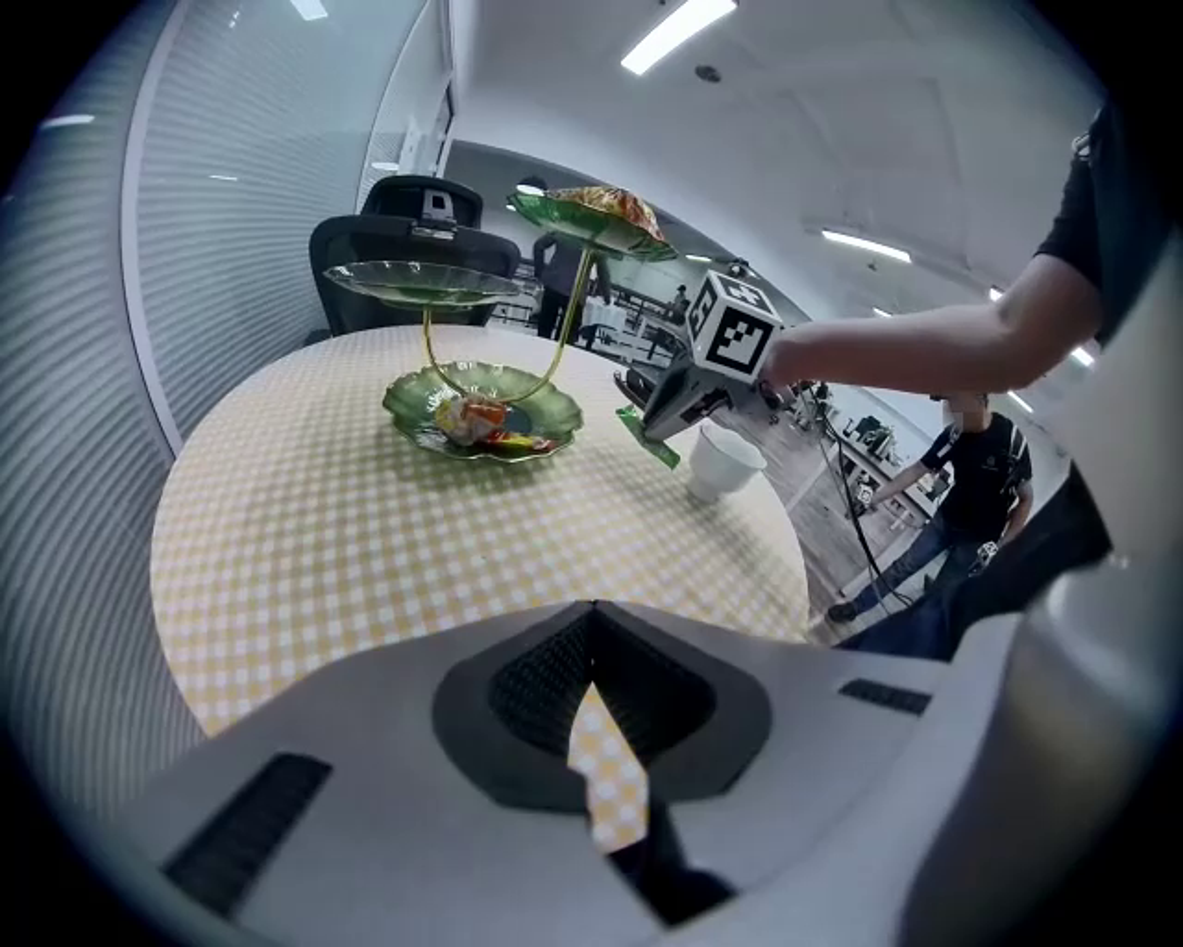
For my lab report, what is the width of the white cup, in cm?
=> 8.6
